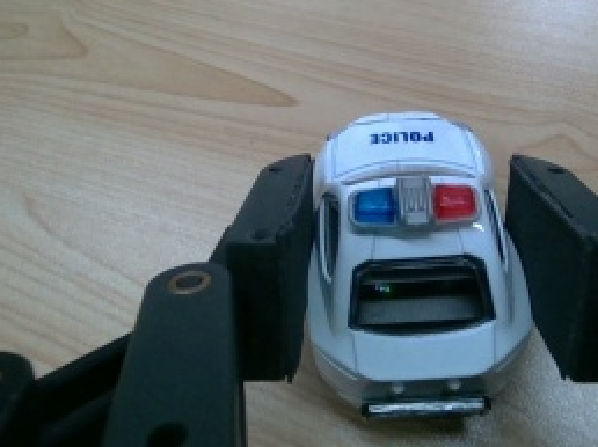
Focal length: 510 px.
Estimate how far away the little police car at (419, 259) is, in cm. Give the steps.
True span ≈ 5.4 cm
Edges: (419, 112), (419, 413)
Apparent span = 413 − 112 = 301 px
Distance from the camera = focal length × true span / apparent span = 510 × 5.4 / 301 = 9.1 cm
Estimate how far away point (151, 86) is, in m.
0.149
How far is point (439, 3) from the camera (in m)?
0.160
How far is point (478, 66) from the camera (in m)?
0.147
